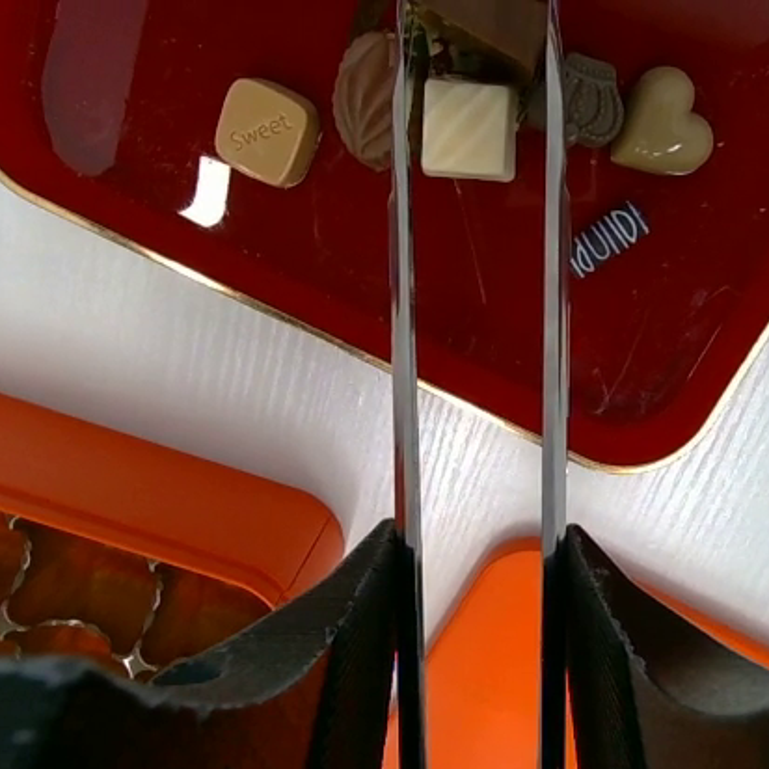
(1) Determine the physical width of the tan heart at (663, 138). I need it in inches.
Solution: 1.0in
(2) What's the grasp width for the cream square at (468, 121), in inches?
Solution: 1.0in
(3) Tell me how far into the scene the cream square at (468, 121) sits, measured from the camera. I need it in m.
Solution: 0.198m
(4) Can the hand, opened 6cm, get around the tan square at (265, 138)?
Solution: yes
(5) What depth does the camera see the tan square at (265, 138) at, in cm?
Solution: 20.6cm
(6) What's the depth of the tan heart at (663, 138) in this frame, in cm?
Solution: 20.1cm
